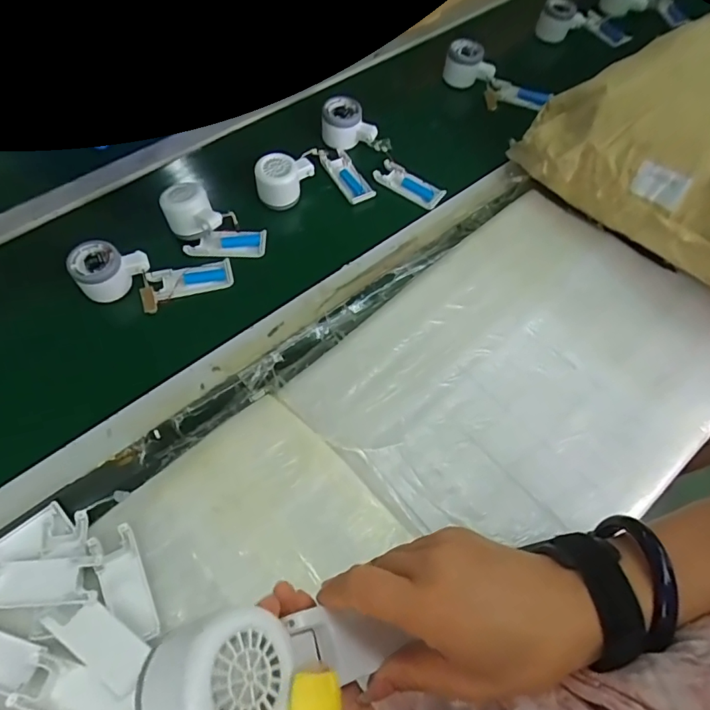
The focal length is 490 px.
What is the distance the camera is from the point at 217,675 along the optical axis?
209 millimetres

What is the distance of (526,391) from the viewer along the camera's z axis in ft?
1.900

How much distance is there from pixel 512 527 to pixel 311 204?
49.7cm

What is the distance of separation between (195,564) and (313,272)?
1.319 feet

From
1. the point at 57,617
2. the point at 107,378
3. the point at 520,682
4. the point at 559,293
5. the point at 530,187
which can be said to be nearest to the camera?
the point at 520,682

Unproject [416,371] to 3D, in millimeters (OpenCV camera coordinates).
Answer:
(73, 19, 578)

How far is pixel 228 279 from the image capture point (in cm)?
61.8

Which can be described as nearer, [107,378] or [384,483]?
[384,483]

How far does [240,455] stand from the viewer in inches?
20.38

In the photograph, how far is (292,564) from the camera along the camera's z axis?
1.562 ft

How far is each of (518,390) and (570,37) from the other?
721 mm

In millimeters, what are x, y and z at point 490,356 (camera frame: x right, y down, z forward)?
(164, 2, 591)

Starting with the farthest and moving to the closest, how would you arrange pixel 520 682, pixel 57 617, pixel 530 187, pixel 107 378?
pixel 107 378 → pixel 530 187 → pixel 57 617 → pixel 520 682

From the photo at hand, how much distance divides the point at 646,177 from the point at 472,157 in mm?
251

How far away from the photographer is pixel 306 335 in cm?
59.6

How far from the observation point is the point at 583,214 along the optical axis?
69.9 centimetres

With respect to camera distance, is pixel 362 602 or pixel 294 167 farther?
pixel 294 167

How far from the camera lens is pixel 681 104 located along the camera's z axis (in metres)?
0.568

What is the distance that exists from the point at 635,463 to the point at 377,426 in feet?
0.963

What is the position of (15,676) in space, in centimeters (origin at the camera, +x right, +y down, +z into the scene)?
(-28.9, 27.3, 41.5)

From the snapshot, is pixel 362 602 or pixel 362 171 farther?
pixel 362 171

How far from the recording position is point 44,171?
2.823 feet

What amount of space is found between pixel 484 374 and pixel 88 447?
44.9 cm
